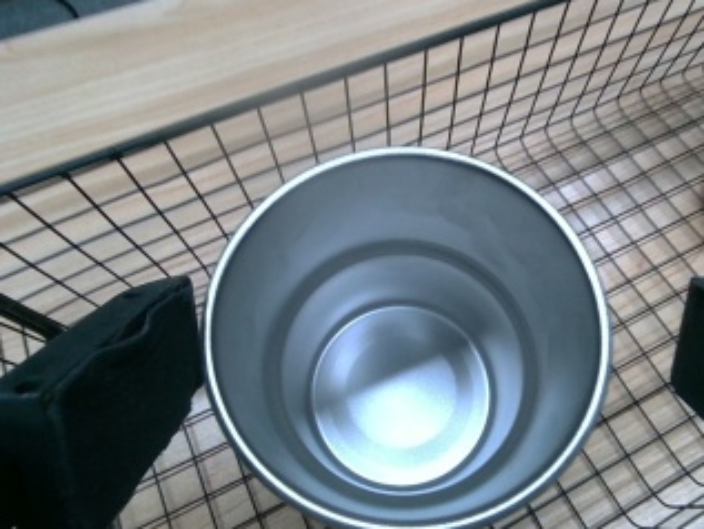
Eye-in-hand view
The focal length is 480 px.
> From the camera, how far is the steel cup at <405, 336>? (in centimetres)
Roughly 17.5 centimetres from the viewpoint.
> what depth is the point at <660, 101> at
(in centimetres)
The depth is 21.7 centimetres.
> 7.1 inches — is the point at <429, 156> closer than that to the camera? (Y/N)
Y
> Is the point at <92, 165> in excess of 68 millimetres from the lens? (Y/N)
Y
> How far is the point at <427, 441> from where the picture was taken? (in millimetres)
It's roughly 160 millimetres from the lens.
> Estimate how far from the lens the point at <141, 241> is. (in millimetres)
Roughly 204 millimetres.
